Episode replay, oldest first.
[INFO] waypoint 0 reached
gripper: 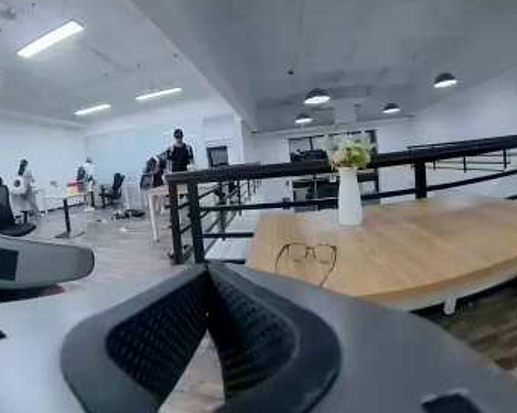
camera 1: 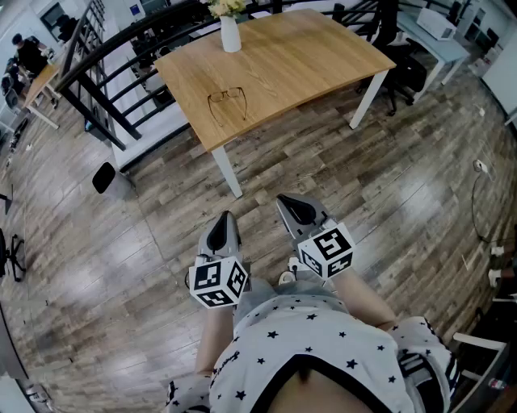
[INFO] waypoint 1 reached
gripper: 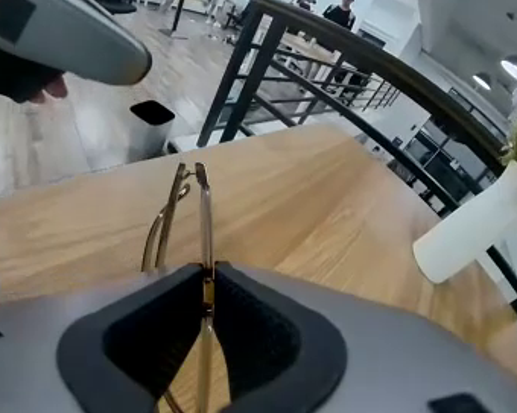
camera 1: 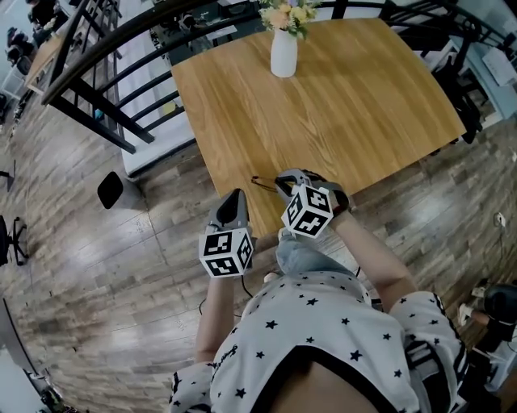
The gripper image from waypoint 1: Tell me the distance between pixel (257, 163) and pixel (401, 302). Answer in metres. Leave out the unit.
0.30
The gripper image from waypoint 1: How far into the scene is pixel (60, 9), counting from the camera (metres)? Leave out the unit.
0.04
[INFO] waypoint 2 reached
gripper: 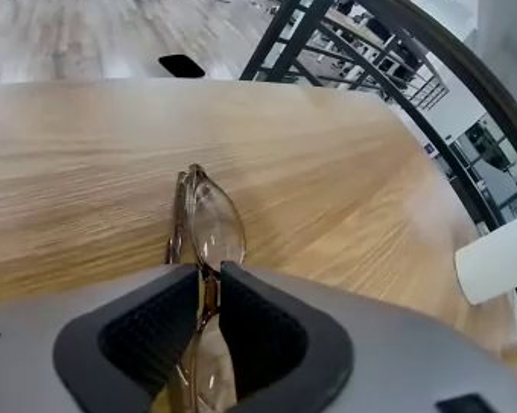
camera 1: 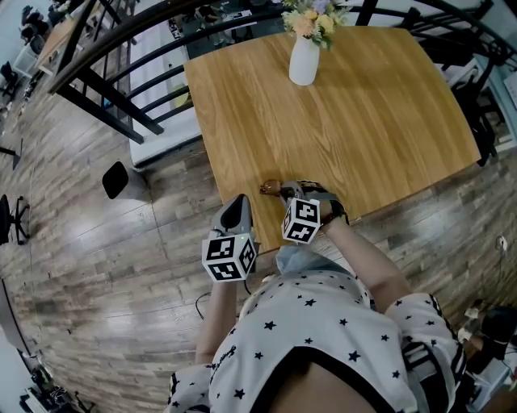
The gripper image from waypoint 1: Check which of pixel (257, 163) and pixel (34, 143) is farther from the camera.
pixel (34, 143)
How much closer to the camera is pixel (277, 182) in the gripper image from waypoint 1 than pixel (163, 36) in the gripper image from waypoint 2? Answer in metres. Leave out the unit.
1.13
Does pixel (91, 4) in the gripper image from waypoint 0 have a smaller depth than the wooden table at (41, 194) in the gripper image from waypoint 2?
No.
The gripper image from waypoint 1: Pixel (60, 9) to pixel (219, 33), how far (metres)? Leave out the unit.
5.23
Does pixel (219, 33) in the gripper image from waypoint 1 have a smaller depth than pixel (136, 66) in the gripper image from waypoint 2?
No.
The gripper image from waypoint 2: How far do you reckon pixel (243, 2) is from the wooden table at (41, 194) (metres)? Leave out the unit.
4.70
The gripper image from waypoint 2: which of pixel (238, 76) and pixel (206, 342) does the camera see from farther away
pixel (238, 76)
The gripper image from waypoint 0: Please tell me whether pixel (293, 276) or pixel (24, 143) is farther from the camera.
pixel (24, 143)
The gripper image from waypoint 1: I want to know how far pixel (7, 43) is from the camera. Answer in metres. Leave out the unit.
0.04
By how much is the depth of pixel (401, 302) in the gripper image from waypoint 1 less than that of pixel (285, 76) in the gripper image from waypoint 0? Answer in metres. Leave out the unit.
4.77
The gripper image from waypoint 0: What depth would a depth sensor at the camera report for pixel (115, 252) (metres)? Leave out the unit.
2.66
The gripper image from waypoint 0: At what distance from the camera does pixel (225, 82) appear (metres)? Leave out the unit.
2.72
